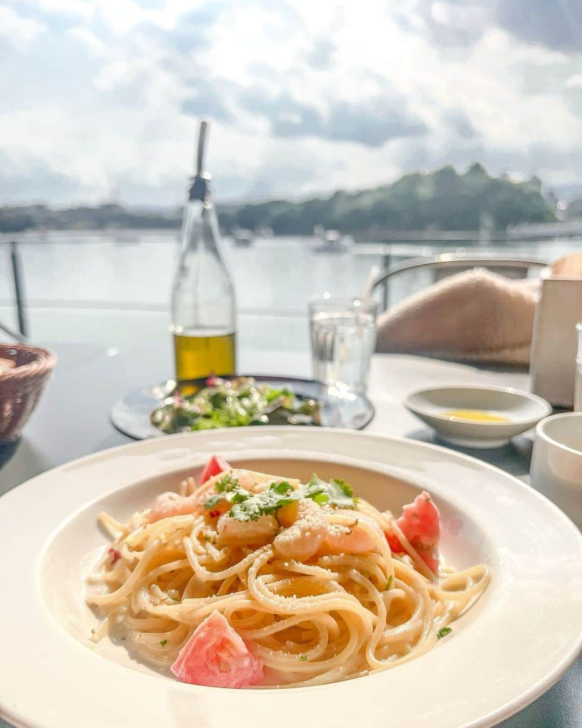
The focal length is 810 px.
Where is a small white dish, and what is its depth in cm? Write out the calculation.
Position in the image: (482, 402)
Endpoints: (404, 405), (550, 413)
Apparent size = sqrt((550 - 404)^2 + (413 - 405)^2) = 146 px
Physical size: about 10.1 cm
Distance from the camera = focal length * physical size / apparent size = 810 * 10.1 / 146 = 56.0 cm
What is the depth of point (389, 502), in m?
0.467
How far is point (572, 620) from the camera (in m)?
0.335
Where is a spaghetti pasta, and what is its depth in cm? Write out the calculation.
Position in the image: (276, 577)
Endpoints: (99, 565), (477, 595)
Apparent size = sqrt((477 - 99)^2 + (595 - 565)^2) = 379 px
Physical size: about 18.8 cm
Distance from the camera = focal length * physical size / apparent size = 810 * 18.8 / 379 = 40.2 cm
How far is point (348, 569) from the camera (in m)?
0.409
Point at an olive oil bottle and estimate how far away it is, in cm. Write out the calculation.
Position in the image: (202, 289)
Endpoints: (193, 390), (200, 124)
Apparent size = sqrt((200 - 193)^2 + (390 - 124)^2) = 266 px
Physical size: about 22.8 cm
Distance from the camera = focal length * physical size / apparent size = 810 * 22.8 / 266 = 69.4 cm
